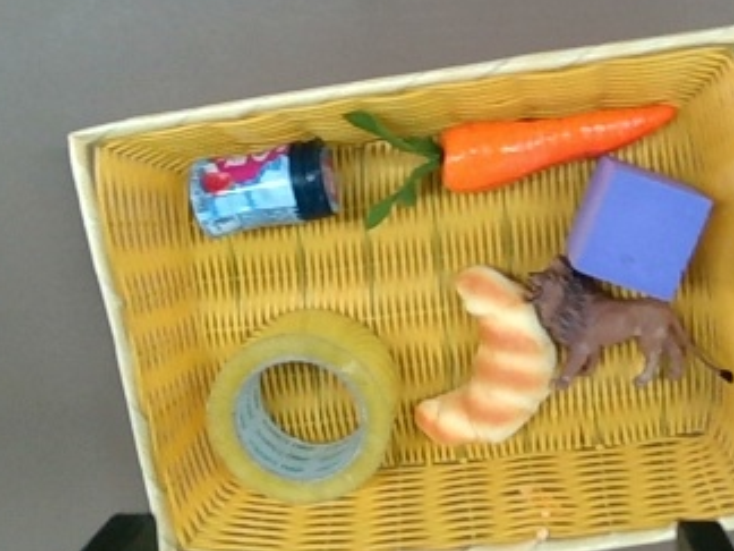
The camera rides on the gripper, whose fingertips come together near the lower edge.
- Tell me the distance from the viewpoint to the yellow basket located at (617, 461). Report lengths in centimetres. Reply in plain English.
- 56 cm or so.
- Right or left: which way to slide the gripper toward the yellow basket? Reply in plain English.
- I'd say right.
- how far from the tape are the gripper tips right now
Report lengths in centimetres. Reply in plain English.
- I'd put it at 42 cm.
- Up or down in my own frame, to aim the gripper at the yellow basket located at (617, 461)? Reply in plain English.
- It's down in the gripper's frame.
